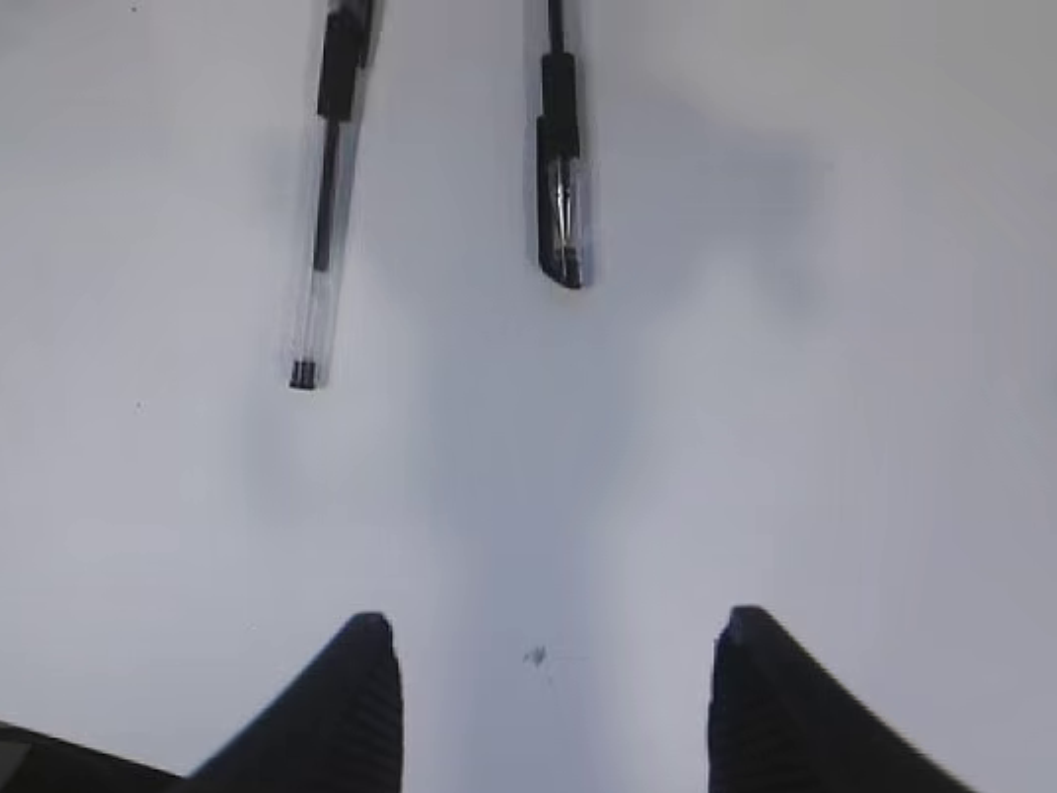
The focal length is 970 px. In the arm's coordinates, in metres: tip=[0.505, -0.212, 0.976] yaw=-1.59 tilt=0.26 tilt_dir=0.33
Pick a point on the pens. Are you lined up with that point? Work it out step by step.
Pens: pixel (328, 178)
Going straight down, the gripper lands at: (590, 412)
Offset right in the picture: about -0.081 m
Offset up in the picture: about 0.071 m
Picture right, in the arm's axes = (cos(yaw), sin(yaw)) = (cos(-1.59), sin(-1.59)) = (-0.019, -1.000)
Picture up, in the arm's axes = (-sin(yaw), cos(yaw)) = (1.000, -0.019)
Move = offset right * picture right + offset up * picture up = -0.081 * (-0.019, -1.000) + 0.071 * (1.000, -0.019) = (0.073, 0.080) m
New position = tip + move = (0.505, -0.212) + (0.073, 0.080) = (0.578, -0.132) m
Length of the move = sqrt(0.073^2 + 0.080^2) = 0.108 m
Lined up (within 0.02 m)? 0.108 >= 0.02, so no
